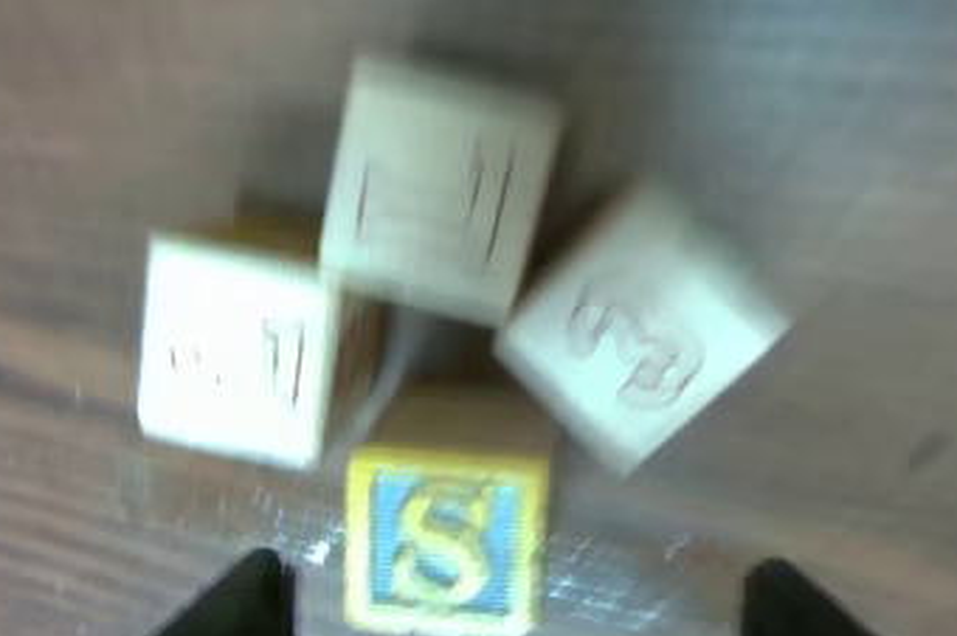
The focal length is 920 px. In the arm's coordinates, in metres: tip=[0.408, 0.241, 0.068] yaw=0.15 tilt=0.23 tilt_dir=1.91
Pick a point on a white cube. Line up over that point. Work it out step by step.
White cube: at (645, 319)
Going straight down, the gripper lands at: (555, 432)
Gap right in the picture ~ 0.012 m
Gap up in the picture ~ 0.020 m
Picture right, in the arm's axes = (cos(yaw), sin(yaw)) = (cos(0.15), sin(0.15)) = (0.989, 0.149)
Picture up, in the arm's axes = (-sin(yaw), cos(yaw)) = (-0.149, 0.989)
Move = gap right * picture right + gap up * picture up = 0.012 * (0.989, 0.149) + 0.020 * (-0.149, 0.989) = (0.009, 0.022) m
New position = tip + move = (0.408, 0.241) + (0.009, 0.022) = (0.417, 0.263) m
Length of the move = sqrt(0.009**2 + 0.022**2) = 0.024 m
Lined up already (within 0.02 m)? 0.024 >= 0.02, so no
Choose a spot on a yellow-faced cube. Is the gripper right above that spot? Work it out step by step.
Yellow-faced cube: at (451, 465)
Going straight down, the gripper lands at: (555, 432)
Gap right in the picture ~ -0.016 m
Gap up in the picture ~ -0.003 m
Picture right, in the arm's axes = (cos(yaw), sin(yaw)) = (cos(0.15), sin(0.15)) = (0.989, 0.149)
Picture up, in the arm's axes = (-sin(yaw), cos(yaw)) = (-0.149, 0.989)
Move = gap right * picture right + gap up * picture up = -0.016 * (0.989, 0.149) + (-0.003) * (-0.149, 0.989) = (-0.015, -0.005) m
New position = tip + move = (0.408, 0.241) + (-0.015, -0.005) = (0.393, 0.236) m
Length of the move = sqrt((-0.015)**2 + (-0.005)**2) = 0.016 m
Lined up (within 0.02 m)? 0.016 < 0.02, so yes
